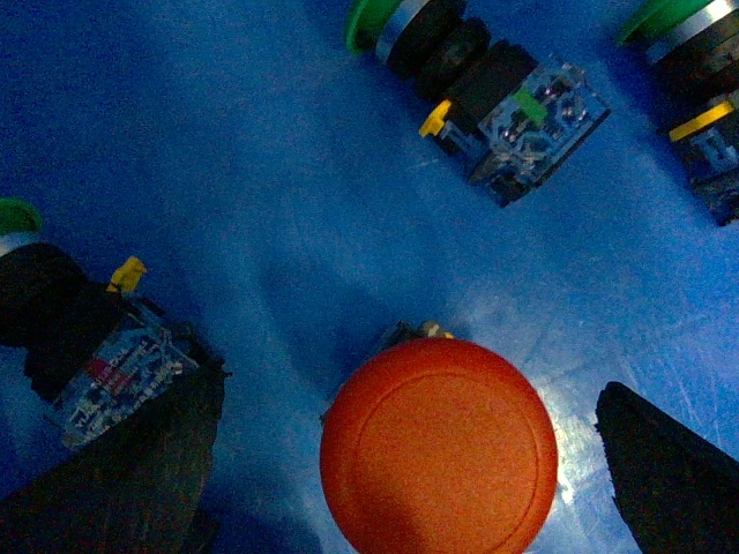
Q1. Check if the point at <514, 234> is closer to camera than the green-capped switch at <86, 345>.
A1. no

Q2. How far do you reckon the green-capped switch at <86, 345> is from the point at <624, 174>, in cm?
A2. 17 centimeters

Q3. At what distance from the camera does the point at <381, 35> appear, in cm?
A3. 13 centimeters

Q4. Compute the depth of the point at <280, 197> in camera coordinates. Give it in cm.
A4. 15 centimeters

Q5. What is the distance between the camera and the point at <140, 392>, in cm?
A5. 11 centimeters

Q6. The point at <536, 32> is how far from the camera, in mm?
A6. 161 millimeters

